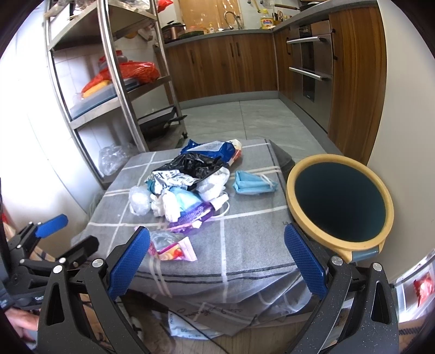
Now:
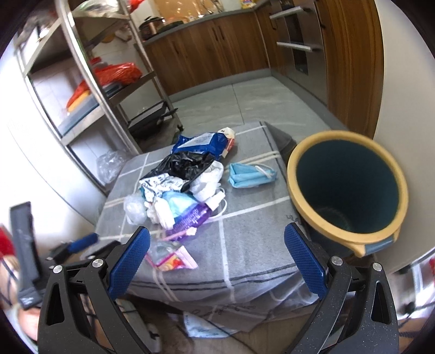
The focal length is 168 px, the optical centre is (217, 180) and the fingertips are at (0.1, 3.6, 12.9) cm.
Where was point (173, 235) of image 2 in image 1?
[177, 226]
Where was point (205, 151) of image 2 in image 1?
[215, 156]
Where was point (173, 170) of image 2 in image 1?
[184, 168]
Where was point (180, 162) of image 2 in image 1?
[193, 161]
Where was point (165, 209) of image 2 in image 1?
[173, 201]
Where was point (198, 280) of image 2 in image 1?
[195, 273]
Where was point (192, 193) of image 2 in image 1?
[199, 192]
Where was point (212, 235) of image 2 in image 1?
[213, 233]
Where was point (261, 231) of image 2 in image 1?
[259, 233]
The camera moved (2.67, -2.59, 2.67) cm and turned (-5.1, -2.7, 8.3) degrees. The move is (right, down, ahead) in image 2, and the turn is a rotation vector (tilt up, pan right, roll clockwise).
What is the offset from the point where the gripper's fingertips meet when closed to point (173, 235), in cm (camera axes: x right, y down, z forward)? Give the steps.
Same point in image 1: (177, 226)
Lens distortion: small
With the camera's turn undone = (177, 226) rotated by (5.1, 2.7, -8.3) degrees = (192, 215)
Parallax in y = 215 - 235 = -20 px
Pixels from centre = 215 - 180 = 35 px
Depth = (focal length × move down - pixels from centre × move ahead) / parallax = (168 × (-2.59) - 35 × 2.67) / (-20) = (-435.12 - 93.45) / (-20) = -528.57 / (-20) = 26.4 cm
Right of the camera ≈ -7.5 cm
Down from the camera ≈ 9.3 cm
From the fingertips = (right, down, depth) - fingertips = (-7.5, 9.3, 26.4) - (0.1, 3.6, 12.9) = (-7.6, 5.7, 13.5) cm
Between the fingers? no
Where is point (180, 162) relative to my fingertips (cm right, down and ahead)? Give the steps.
Same point in image 1: (193, 161)
Lens distortion: too large to triangulate
Depth ≈ 29.2 cm
Right of the camera ≈ -6.7 cm
Down from the camera ≈ -3.2 cm
From the fingertips = (right, down, depth) - fingertips = (-6.7, -3.2, 29.2) - (0.1, 3.6, 12.9) = (-6.8, -6.8, 16.3) cm
Between the fingers? no
